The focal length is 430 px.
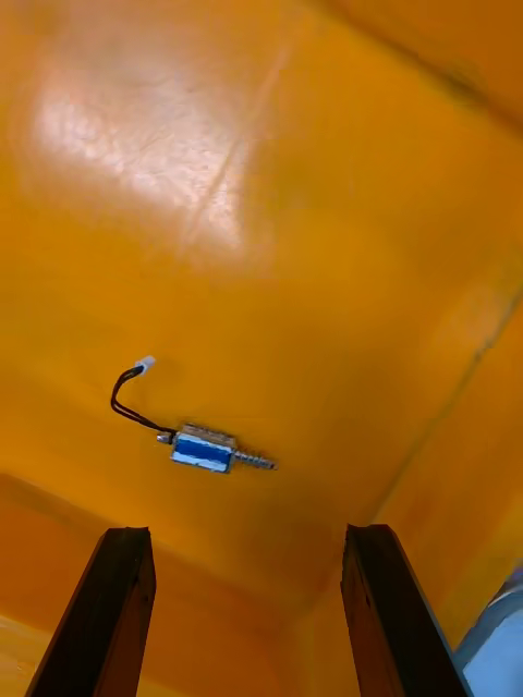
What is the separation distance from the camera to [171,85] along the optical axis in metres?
0.19

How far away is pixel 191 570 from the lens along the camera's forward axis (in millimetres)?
231

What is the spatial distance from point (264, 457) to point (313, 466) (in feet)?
0.09

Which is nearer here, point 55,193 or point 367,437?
point 55,193

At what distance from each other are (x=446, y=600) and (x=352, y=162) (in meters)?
0.18

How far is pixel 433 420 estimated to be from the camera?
0.22m

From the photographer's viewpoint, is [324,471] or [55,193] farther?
[324,471]

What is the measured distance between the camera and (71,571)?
19.5 centimetres

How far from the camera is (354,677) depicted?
0.590ft

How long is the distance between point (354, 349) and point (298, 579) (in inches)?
5.22

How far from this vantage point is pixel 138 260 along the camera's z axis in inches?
7.97

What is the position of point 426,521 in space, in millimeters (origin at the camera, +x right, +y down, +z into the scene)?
(79, 82, 190)

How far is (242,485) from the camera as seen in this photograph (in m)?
0.22

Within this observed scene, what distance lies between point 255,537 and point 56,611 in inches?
3.92

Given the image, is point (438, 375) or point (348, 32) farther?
point (438, 375)

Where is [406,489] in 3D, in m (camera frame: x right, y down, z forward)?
(0.079, 0.077, 0.216)

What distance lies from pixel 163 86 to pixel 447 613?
0.807 feet

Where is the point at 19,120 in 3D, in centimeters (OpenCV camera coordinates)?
(-10.5, -9.8, 19.1)

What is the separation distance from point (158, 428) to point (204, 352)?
0.05m

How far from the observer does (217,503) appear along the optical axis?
0.23 metres

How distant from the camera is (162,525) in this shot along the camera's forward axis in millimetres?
228
